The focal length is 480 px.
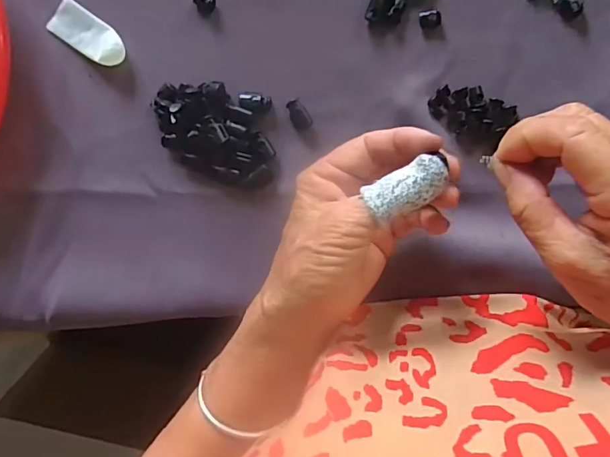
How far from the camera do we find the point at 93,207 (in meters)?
0.351

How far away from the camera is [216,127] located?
313 mm

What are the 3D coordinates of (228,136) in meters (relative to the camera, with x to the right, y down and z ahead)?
(-0.050, -0.062, 0.316)

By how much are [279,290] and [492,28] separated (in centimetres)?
21.0

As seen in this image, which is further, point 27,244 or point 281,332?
point 27,244

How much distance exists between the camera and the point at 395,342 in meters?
0.290

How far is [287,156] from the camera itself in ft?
1.063

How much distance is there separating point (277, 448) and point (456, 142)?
0.674 ft

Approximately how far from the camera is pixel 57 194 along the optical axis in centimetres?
35.2

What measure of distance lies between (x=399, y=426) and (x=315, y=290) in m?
0.075

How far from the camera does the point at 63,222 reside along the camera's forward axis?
0.355m

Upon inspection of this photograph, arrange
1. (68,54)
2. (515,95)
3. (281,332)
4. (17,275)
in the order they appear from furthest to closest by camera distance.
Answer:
(17,275), (68,54), (515,95), (281,332)

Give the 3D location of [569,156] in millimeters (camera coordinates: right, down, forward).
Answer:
(112, -30, 190)

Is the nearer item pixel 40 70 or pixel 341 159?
pixel 341 159

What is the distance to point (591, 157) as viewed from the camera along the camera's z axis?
0.185 metres

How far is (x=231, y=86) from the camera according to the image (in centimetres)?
31.8

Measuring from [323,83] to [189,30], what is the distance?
9.6 centimetres

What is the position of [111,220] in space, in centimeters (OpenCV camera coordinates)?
(-13.5, -0.7, 35.1)

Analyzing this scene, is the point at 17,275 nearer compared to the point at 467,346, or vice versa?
the point at 467,346

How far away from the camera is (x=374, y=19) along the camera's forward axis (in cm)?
29.6

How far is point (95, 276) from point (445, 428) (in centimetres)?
25.9

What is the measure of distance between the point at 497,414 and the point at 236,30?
0.272 m

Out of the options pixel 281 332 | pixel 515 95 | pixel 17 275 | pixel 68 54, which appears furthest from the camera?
pixel 17 275
